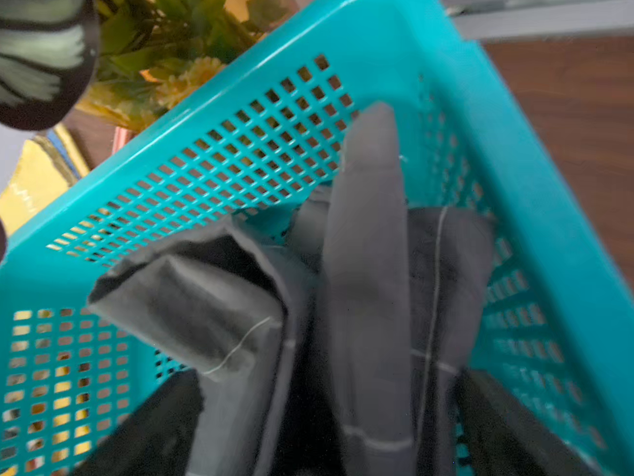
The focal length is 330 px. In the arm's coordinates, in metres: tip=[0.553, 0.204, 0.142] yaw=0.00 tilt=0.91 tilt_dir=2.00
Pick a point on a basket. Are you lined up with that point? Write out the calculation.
Basket: pixel (243, 149)
Going straight down, the gripper lands at: (334, 382)
Error right in the picture: about -0.063 m
Error up in the picture: about 0.108 m
Picture right, in the arm's axes = (cos(yaw), sin(yaw)) = (cos(0.00), sin(0.00)) = (1.000, 0.000)
Picture up, in the arm's axes = (-sin(yaw), cos(yaw)) = (0.000, 1.000)
Move = error right * picture right + error up * picture up = -0.063 * (1.000, 0.000) + 0.108 * (0.000, 1.000) = (-0.063, 0.108) m
New position = tip + move = (0.553, 0.204) + (-0.063, 0.108) = (0.490, 0.312) m
Distance to move = sqrt((-0.063)^2 + 0.108^2) = 0.125 m
Lined up (within 0.02 m)? 0.125 >= 0.02, so no
